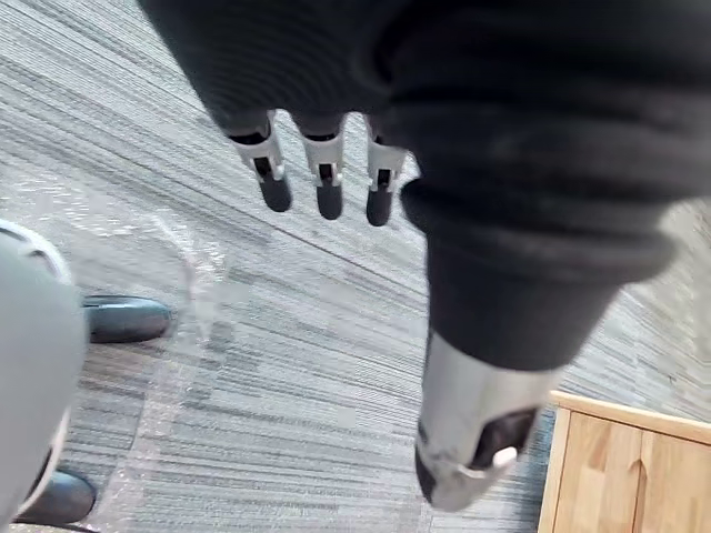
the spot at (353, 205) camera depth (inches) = 28.3
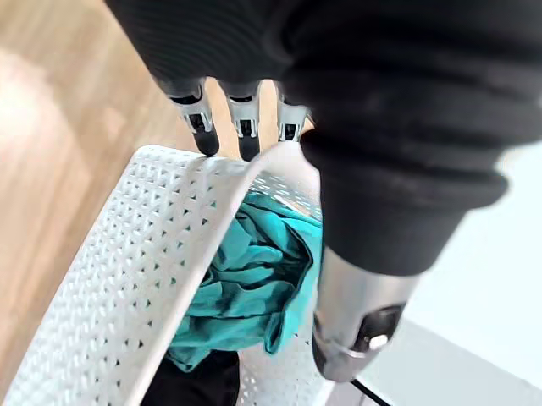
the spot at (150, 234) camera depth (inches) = 5.4
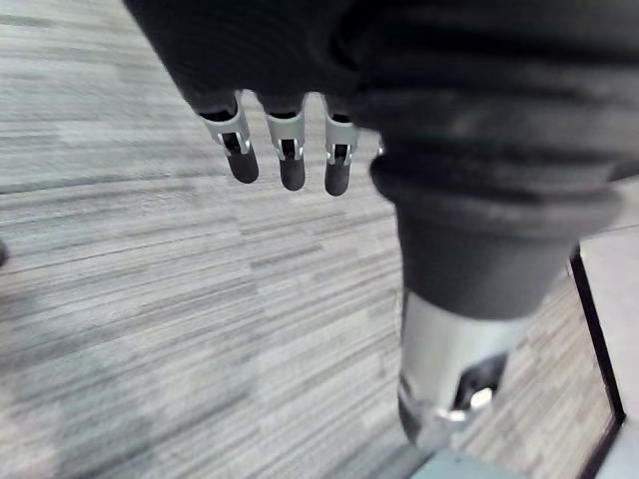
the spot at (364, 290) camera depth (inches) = 29.0
